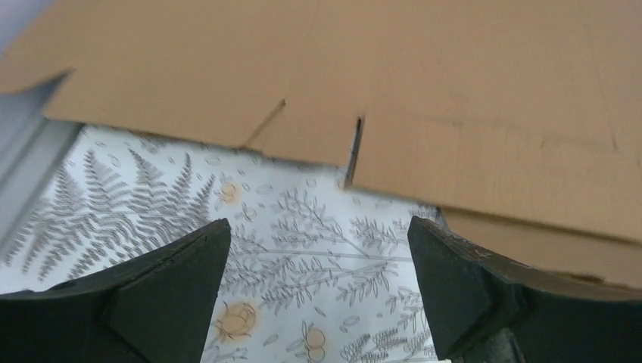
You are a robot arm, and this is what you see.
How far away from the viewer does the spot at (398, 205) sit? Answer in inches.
About 8.4 in.
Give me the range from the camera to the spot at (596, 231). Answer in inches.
About 7.4 in.
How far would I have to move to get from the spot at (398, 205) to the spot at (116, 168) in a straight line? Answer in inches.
About 7.8 in.
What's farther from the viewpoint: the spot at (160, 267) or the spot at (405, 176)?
The spot at (405, 176).
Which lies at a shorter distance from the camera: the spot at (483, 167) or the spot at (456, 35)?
The spot at (483, 167).
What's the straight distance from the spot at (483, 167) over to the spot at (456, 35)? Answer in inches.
About 5.6 in.
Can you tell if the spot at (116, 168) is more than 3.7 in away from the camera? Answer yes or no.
Yes.
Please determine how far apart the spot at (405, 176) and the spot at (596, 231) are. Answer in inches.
About 4.5 in.
